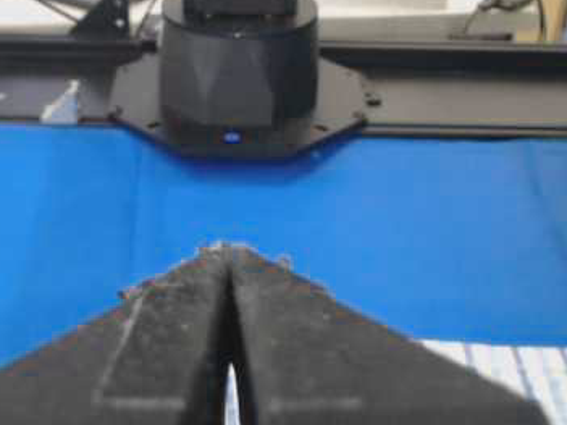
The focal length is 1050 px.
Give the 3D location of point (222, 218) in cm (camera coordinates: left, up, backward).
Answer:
(4.0, -0.4, -68.9)

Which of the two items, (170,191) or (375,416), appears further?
(170,191)

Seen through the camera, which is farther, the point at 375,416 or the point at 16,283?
the point at 16,283

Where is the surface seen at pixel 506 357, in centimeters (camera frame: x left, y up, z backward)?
(-12.1, -7.9, -57.6)

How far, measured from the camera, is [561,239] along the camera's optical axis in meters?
0.688

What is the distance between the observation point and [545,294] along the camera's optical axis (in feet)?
2.072

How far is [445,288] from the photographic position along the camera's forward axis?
2.077ft

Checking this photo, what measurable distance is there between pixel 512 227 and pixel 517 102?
0.667 ft

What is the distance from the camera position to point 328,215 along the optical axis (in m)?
0.700

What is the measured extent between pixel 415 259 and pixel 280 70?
0.184 m

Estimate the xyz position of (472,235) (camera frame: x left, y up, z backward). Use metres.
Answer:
(-0.122, -0.015, -0.687)

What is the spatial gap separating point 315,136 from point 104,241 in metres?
0.193

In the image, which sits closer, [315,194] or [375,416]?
[375,416]

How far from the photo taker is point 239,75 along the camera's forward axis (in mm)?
749

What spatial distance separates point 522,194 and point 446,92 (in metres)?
0.172

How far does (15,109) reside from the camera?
81.9 centimetres

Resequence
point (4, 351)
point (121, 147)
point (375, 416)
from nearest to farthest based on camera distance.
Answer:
point (375, 416), point (4, 351), point (121, 147)

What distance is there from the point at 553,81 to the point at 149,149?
0.364 meters

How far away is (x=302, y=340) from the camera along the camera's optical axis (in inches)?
4.10

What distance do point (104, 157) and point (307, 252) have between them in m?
0.185

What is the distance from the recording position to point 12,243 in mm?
651

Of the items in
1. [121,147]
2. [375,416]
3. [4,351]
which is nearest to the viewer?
[375,416]

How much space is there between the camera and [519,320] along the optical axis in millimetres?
607
